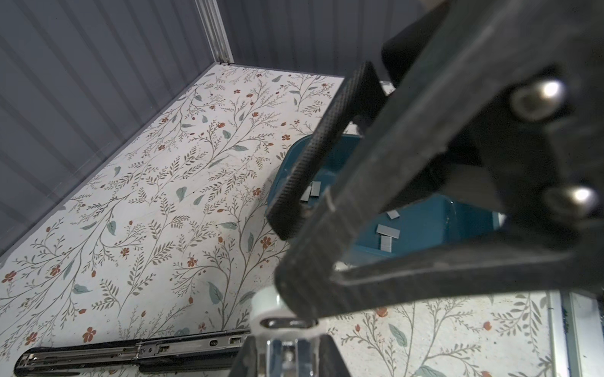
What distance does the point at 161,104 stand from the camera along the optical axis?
637 millimetres

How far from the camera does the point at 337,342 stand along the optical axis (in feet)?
0.885

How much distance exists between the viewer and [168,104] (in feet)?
2.045

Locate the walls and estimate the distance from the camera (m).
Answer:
(39, 94), 0.419 m

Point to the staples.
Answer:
(388, 231)

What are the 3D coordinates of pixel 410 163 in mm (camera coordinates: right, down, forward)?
(22, -5, 56)

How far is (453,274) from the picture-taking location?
0.064 metres

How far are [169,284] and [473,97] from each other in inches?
14.66

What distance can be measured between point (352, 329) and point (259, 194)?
227 mm

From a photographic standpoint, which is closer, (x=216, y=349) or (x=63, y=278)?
(x=216, y=349)

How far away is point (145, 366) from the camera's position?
0.256 meters

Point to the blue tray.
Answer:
[435,221]

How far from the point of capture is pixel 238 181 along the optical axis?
0.432m

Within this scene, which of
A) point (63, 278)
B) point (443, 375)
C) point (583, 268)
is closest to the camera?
point (583, 268)

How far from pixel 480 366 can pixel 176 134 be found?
587 millimetres

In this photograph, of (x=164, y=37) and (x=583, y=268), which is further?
(x=164, y=37)

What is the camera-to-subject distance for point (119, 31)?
0.514 meters

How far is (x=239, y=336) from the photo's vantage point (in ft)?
0.838

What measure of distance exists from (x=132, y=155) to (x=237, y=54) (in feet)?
1.400

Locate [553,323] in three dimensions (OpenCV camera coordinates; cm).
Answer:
(25.1, 12.7, 26.6)
